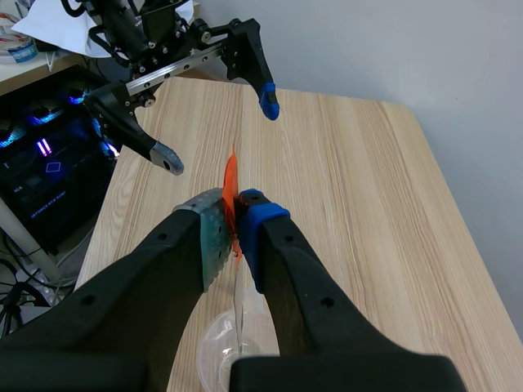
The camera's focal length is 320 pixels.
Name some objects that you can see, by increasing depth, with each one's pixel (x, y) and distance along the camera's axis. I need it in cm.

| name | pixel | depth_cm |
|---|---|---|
| clear plastic cup | [217, 348] | 37.7 |
| white paper sheet | [46, 20] | 62.4 |

